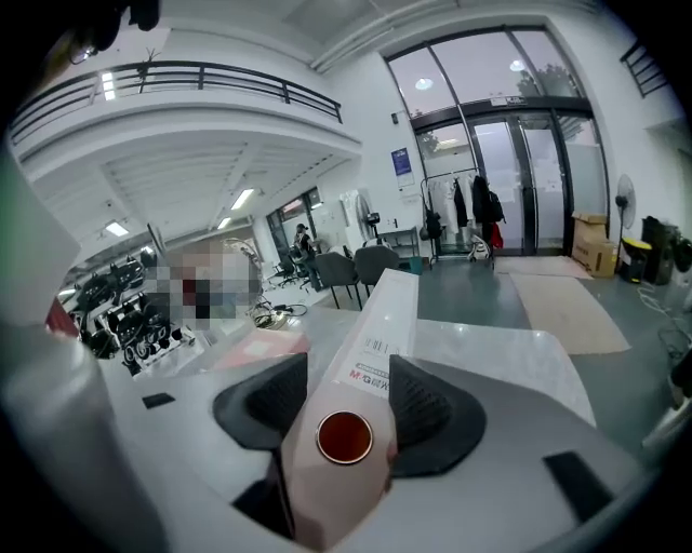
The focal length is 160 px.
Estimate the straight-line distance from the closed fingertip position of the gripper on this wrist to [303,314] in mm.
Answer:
638

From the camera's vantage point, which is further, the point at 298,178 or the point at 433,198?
the point at 298,178

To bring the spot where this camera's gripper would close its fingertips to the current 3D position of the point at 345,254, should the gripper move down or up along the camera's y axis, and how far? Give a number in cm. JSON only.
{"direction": "up", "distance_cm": 27.6}

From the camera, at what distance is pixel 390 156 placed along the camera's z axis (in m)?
2.505

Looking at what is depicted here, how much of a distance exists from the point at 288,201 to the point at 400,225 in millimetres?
3401

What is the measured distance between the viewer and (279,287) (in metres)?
4.778

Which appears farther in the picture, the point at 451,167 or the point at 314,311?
the point at 451,167

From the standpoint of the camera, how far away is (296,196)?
4.259 metres

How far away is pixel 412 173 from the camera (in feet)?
8.005

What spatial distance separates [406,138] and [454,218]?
5.289 ft

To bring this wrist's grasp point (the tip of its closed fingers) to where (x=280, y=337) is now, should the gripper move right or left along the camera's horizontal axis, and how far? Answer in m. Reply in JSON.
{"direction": "left", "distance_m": 0.199}

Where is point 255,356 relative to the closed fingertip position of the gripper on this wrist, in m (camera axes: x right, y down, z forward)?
(-0.249, 0.174, 0.282)

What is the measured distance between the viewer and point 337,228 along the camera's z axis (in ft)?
10.785

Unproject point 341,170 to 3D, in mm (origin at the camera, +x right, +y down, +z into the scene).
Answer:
(-160, -2228, 3125)

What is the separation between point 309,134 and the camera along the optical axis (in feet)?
5.996

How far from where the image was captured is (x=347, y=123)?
260.6 cm

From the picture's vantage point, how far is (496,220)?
5.928ft

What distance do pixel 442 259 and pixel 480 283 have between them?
3.764 ft

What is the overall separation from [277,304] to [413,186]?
3.706 m

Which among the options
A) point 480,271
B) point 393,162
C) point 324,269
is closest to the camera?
point 324,269

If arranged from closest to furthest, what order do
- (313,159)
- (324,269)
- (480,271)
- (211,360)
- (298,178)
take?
(211,360)
(324,269)
(480,271)
(313,159)
(298,178)

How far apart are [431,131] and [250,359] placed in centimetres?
368.6

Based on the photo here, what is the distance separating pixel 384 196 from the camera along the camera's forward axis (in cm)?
286.9

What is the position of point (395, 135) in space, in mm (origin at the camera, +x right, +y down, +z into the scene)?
(816, -2449, 2299)

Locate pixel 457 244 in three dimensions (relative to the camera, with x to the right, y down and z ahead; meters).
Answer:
(2.060, -0.571, 2.730)

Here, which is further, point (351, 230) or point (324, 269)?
point (351, 230)

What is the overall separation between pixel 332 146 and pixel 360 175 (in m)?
0.917
